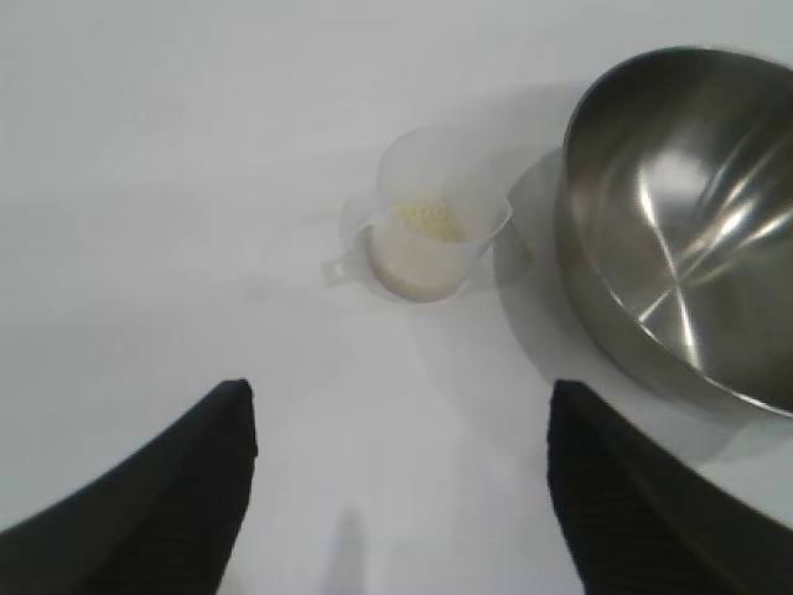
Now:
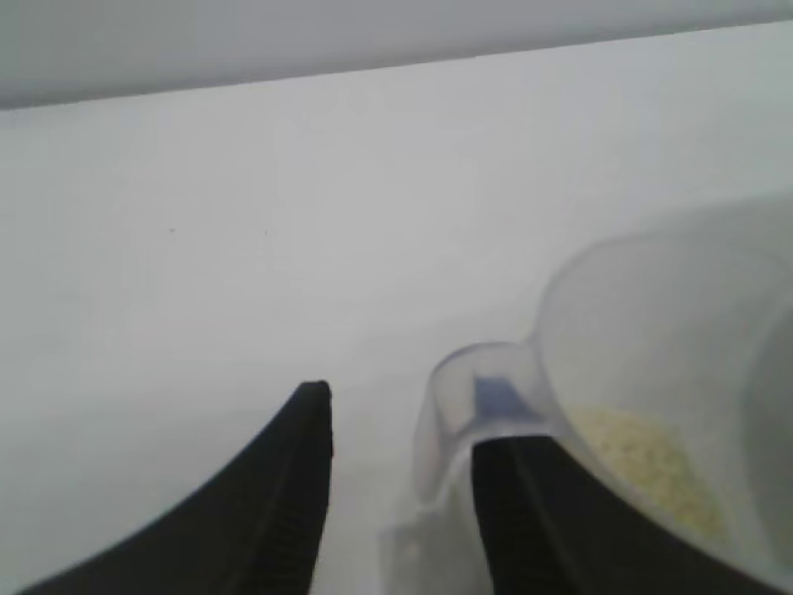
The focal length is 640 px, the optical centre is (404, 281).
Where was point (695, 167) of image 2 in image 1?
[536, 58]
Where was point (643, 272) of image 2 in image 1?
[479, 127]
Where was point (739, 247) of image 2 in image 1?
[539, 117]
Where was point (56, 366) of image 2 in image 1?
[150, 146]
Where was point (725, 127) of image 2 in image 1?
[569, 27]
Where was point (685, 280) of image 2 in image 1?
[500, 135]
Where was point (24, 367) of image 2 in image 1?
[133, 144]
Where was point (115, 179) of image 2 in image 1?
[164, 23]
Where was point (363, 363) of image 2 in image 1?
[314, 163]
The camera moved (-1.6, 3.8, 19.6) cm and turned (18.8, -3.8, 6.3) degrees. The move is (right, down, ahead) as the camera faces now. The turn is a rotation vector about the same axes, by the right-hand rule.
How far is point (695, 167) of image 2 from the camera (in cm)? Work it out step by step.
In image 1: (536, 58)
Lens distortion: small
With the camera's turn undone = (536, 58) rotated by (-18.8, 3.8, -6.3) degrees = (559, 260)
Parallax in x = 559 - 695 = -136 px
Pixels from centre = 559 - 404 = 155 px
Depth = (focal length · move right - pixels from centre · move ahead) / parallax = (640 · (-1.6) - 155 · 19.6) / (-136) = (-1024 - 3038) / (-136) = -4062 / (-136) = 29.9 cm
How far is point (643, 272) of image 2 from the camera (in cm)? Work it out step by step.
In image 1: (479, 127)
Lens distortion: small
With the camera's turn undone = (479, 127) rotated by (-18.8, 3.8, -6.3) degrees = (515, 330)
Parallax in x = 515 - 643 = -128 px
Pixels from centre = 515 - 404 = 111 px
Depth = (focal length · move right - pixels from centre · move ahead) / parallax = (640 · (-1.6) - 111 · 19.6) / (-128) = (-1024 - 2175.6) / (-128) = -3199.6 / (-128) = 25.0 cm
